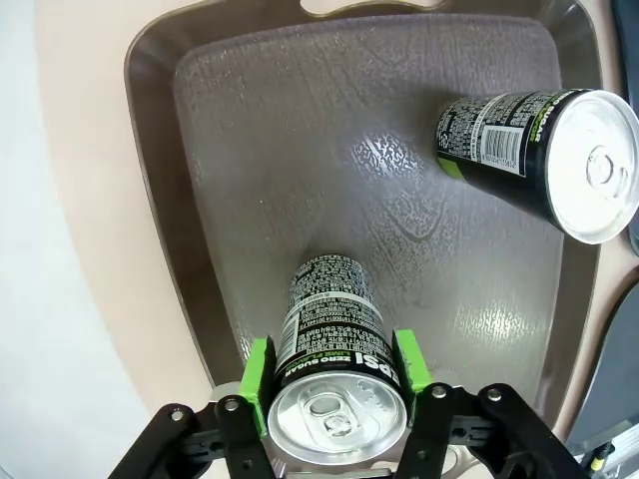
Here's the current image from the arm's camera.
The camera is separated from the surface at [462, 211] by 0.216 metres.
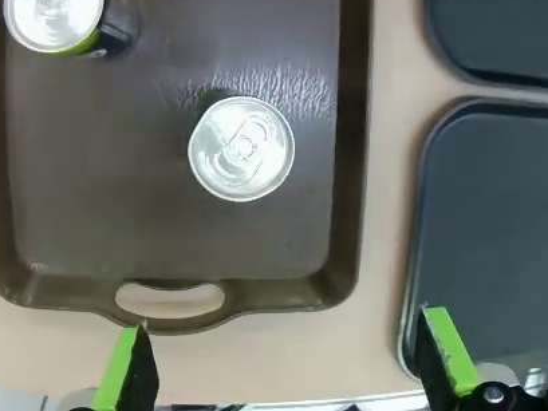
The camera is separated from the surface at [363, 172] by 0.348 metres.
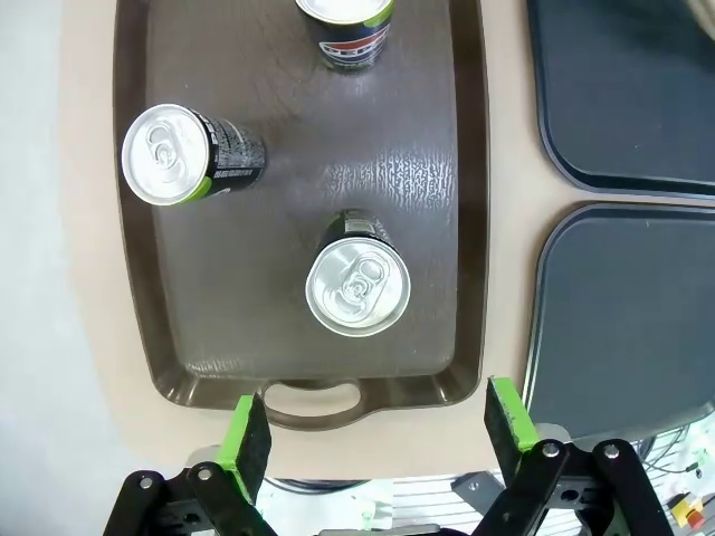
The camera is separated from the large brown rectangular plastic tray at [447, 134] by 0.286 metres.
